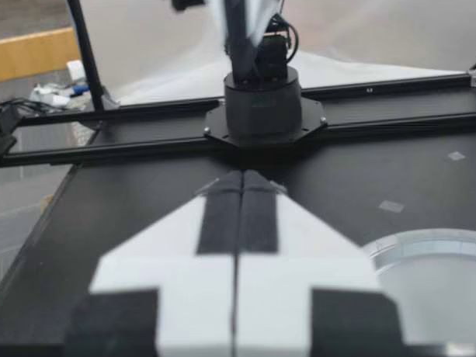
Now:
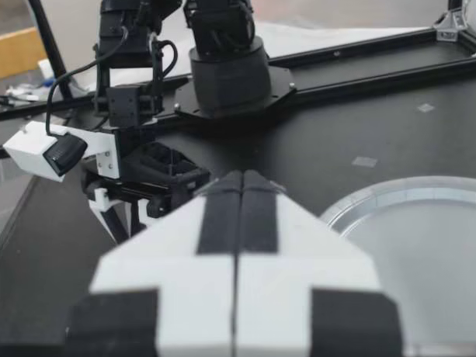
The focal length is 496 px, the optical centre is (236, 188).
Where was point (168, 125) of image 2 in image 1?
[196, 148]
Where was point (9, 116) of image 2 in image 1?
[40, 121]
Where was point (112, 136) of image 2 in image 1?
moved
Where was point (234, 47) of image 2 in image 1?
[270, 78]
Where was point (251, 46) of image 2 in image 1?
[286, 79]
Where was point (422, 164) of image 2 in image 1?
[450, 216]
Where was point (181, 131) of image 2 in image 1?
[209, 155]
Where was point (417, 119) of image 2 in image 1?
[447, 168]
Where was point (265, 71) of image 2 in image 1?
[297, 103]
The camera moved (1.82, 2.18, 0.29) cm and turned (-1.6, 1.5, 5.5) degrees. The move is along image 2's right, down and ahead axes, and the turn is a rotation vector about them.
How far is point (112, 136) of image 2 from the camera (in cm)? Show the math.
Match in image 1: it moved, so can't triangulate
Depth by eye: about 44.1 cm
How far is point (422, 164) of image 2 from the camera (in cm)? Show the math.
Match in image 1: (450, 216)
Lens distortion: small
With the camera's turn undone = (450, 216) rotated by (1.6, -1.5, -5.5) degrees = (436, 182)
Parallax in y = 182 - 164 = 18 px
Pixels from centre = 182 - 188 = -6 px
Depth = (focal length * move down - pixels from centre * move ahead) / parallax = (496 * 2.18 - (-6) * 0.29) / 18 = (1081.28 - (-1.74)) / 18 = 1083.02 / 18 = 60.2 cm
